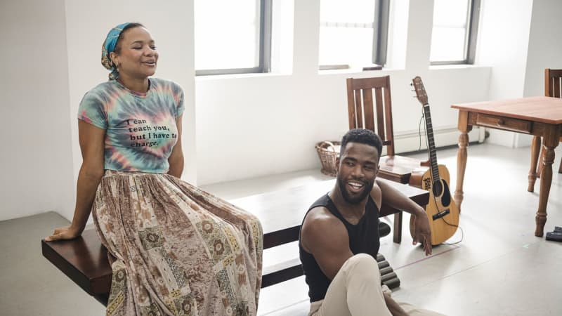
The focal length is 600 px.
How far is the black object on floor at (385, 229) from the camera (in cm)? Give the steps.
Edges: (380, 220), (380, 237)
Physical span ≈ 8.7 cm
Span in pixels = 237 - 220 = 17 px
Depth = focal length × physical span / span in pixels = 600 × 8.7 / 17 = 307.1 cm
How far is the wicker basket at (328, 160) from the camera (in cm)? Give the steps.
Edges: (327, 140), (327, 175)
Physical span ≈ 29.9 cm
Span in pixels = 175 - 140 = 35 px
Depth = focal length × physical span / span in pixels = 600 × 29.9 / 35 = 512.6 cm
